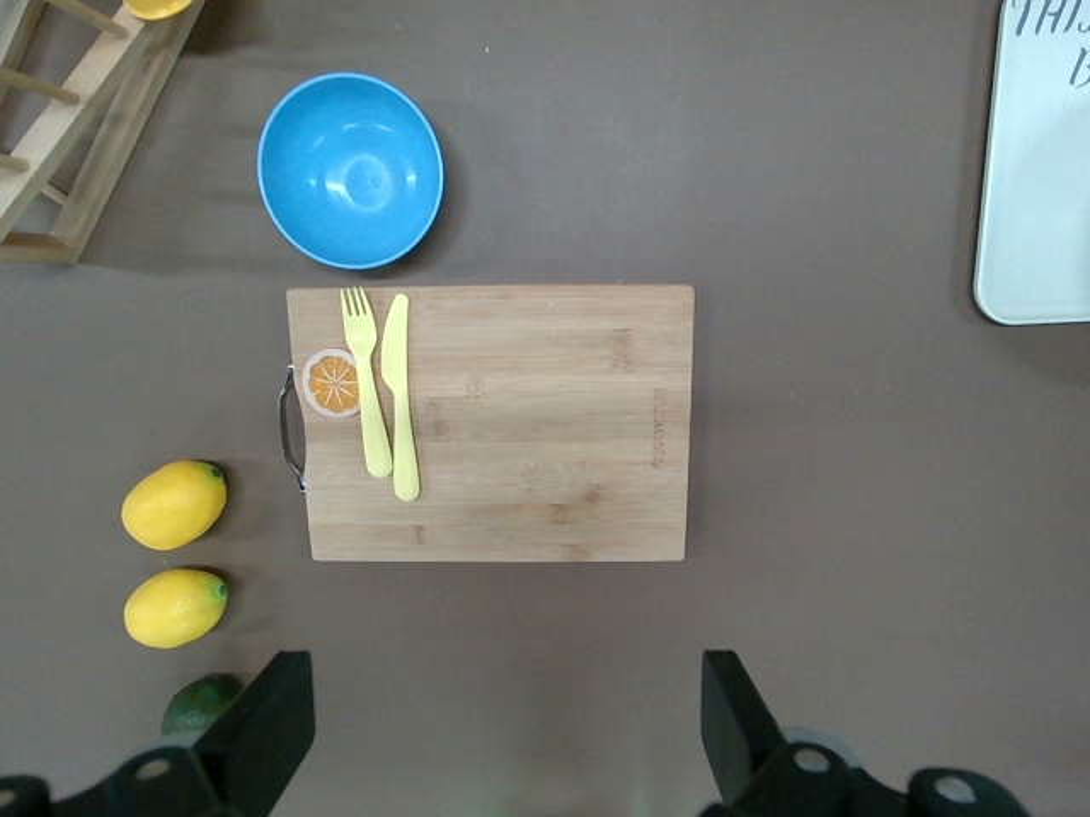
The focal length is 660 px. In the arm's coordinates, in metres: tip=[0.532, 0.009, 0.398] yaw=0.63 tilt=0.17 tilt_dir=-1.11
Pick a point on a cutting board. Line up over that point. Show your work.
Cutting board: at (554, 390)
Going straight down, the gripper lands at: (550, 372)
Error right in the picture ≈ 0.003 m
Error up in the picture ≈ -0.015 m
Picture right, in the arm's axes = (cos(yaw), sin(yaw)) = (cos(0.63), sin(0.63)) = (0.808, 0.589)
Picture up, in the arm's axes = (-sin(yaw), cos(yaw)) = (-0.589, 0.808)
Move = error right · picture right + error up · picture up = 0.003 · (0.808, 0.589) + (-0.015) · (-0.589, 0.808) = (0.011, -0.010) m
Goal = tip + move = (0.532, 0.009) + (0.011, -0.010) = (0.543, -0.001) m
Distance to move = √(0.011² + (-0.010)²) = 0.015 m
Already lined up (within 0.02 m)? 0.015 < 0.02, so yes
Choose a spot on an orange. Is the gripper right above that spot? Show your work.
Orange: at (331, 390)
Going straight down, the gripper lands at: (550, 372)
Error right in the picture ≈ -0.181 m
Error up in the picture ≈ -0.011 m
Picture right, in the arm's axes = (cos(yaw), sin(yaw)) = (cos(0.63), sin(0.63)) = (0.808, 0.589)
Picture up, in the arm's axes = (-sin(yaw), cos(yaw)) = (-0.589, 0.808)
Move = error right · picture right + error up · picture up = -0.181 · (0.808, 0.589) + (-0.011) · (-0.589, 0.808) = (-0.140, -0.115) m
Goal = tip + move = (0.532, 0.009) + (-0.140, -0.115) = (0.392, -0.106) m
Distance to move = √((-0.140)² + (-0.115)²) = 0.181 m
Lined up (within 0.02 m)? 0.181 ≥ 0.02, so no
